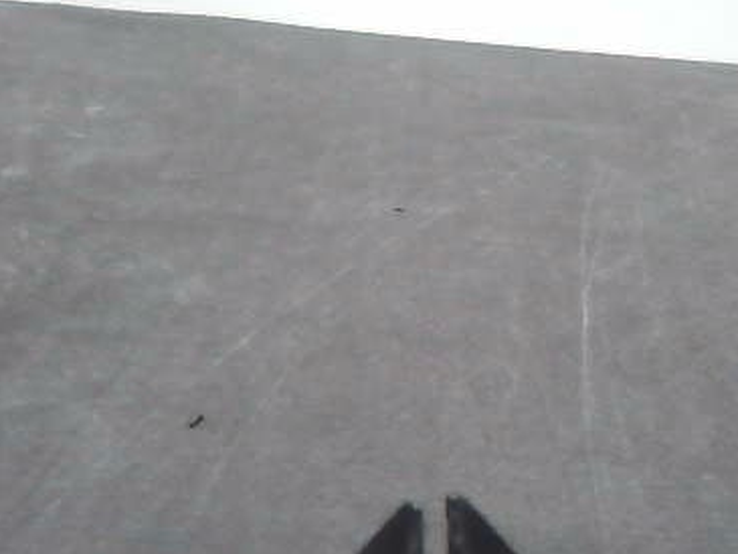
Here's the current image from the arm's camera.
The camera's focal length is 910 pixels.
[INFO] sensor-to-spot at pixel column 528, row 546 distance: 27.0 cm
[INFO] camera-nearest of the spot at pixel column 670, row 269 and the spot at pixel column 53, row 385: the spot at pixel column 53, row 385
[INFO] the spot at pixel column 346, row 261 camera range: 40.8 cm
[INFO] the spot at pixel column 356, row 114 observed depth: 56.3 cm
